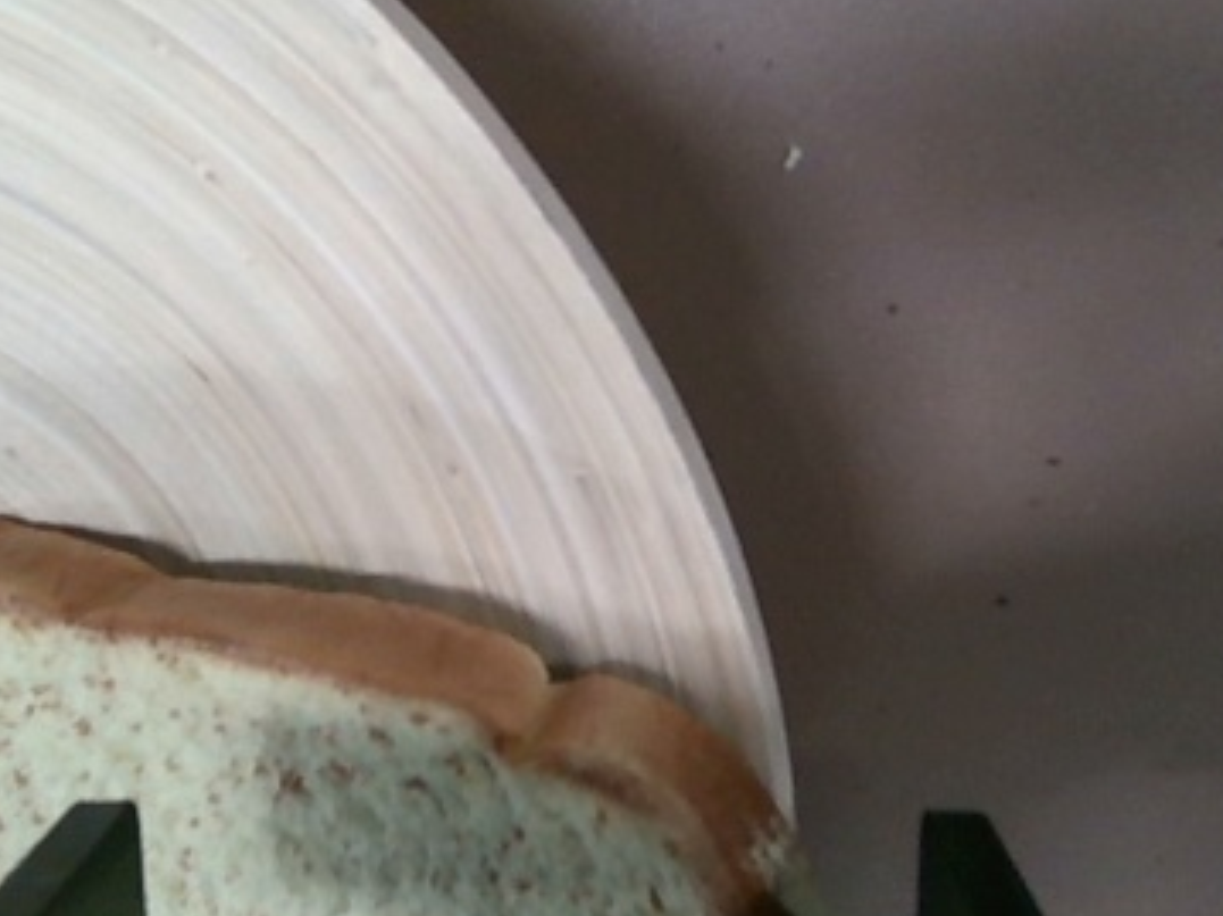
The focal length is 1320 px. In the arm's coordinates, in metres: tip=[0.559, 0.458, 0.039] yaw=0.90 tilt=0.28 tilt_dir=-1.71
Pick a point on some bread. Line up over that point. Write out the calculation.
Bread: pixel (478, 907)
Going straight down, the gripper lands at: (542, 839)
Error right in the image ~ -0.003 m
Error up in the image ~ -0.001 m
Image right, in the arm's axes = (cos(yaw), sin(yaw)) = (cos(0.90), sin(0.90)) = (0.622, 0.783)
Image up, in the arm's axes = (-sin(yaw), cos(yaw)) = (-0.783, 0.622)
Move = error right * image right + error up * image up = -0.003 * (0.622, 0.783) + (-0.001) * (-0.783, 0.622) = (-0.001, -0.003) m
New position = tip + move = (0.559, 0.458) + (-0.001, -0.003) = (0.558, 0.455) m
Distance to move = sqrt((-0.001)**2 + (-0.003)**2) = 0.003 m
Lined up before the move (within 0.02 m)? 0.003 < 0.02, so yes
